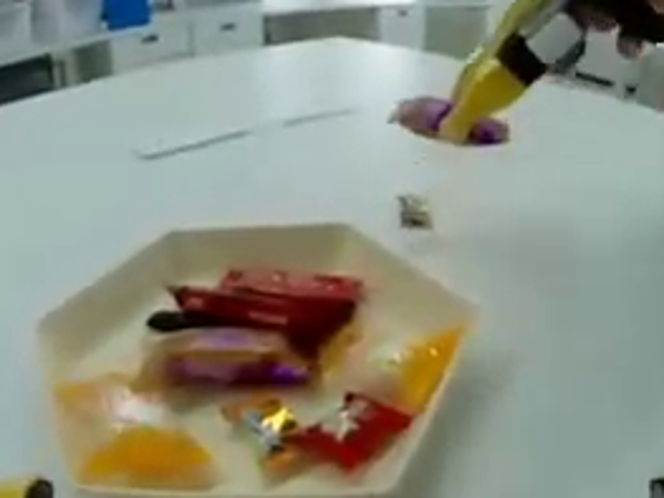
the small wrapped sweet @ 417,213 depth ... 407mm
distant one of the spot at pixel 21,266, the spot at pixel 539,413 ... The spot at pixel 21,266
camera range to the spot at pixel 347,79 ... 876mm
